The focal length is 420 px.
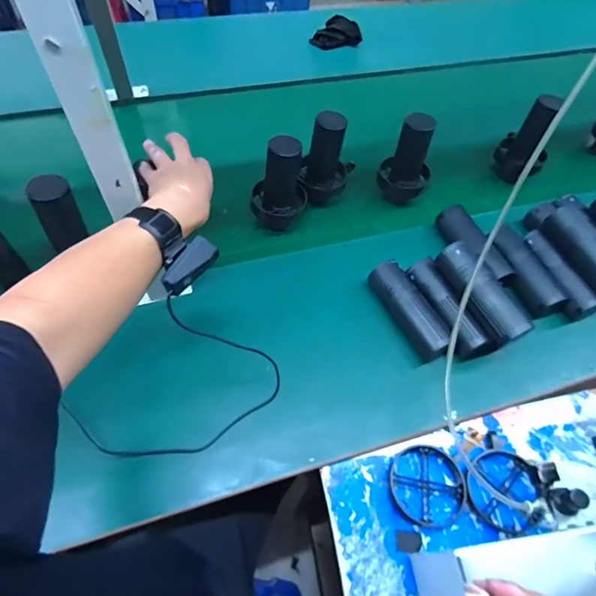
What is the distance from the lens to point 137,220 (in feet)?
1.483

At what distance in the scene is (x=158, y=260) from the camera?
1.503 ft

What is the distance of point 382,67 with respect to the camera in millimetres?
1110

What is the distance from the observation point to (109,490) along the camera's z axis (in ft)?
1.813

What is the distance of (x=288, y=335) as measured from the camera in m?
0.677

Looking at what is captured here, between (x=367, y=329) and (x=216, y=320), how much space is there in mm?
243

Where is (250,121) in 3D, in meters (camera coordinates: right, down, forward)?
(-0.118, -0.438, 1.043)

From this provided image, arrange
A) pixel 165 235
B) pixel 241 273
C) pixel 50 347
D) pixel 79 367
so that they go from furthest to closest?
pixel 241 273 > pixel 165 235 > pixel 79 367 > pixel 50 347

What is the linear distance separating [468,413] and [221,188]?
0.585m

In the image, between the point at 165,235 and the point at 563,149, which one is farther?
the point at 563,149

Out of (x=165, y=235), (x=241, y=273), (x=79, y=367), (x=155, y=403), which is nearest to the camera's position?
(x=79, y=367)

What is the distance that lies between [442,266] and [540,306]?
7.17 inches

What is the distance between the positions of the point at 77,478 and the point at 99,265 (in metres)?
0.311

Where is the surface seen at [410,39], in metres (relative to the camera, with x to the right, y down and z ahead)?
(0.311, -0.716, 1.161)

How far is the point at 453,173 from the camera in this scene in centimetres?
91.2

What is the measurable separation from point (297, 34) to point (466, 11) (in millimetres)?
627

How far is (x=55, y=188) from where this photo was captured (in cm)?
57.0

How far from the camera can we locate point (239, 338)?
2.174ft

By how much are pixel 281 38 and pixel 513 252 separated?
0.882 m

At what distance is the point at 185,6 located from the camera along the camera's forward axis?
88.50 inches

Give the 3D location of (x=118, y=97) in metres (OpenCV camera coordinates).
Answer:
(-0.395, -0.440, 0.922)

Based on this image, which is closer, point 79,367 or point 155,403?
point 79,367

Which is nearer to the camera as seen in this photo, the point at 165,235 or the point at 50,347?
the point at 50,347
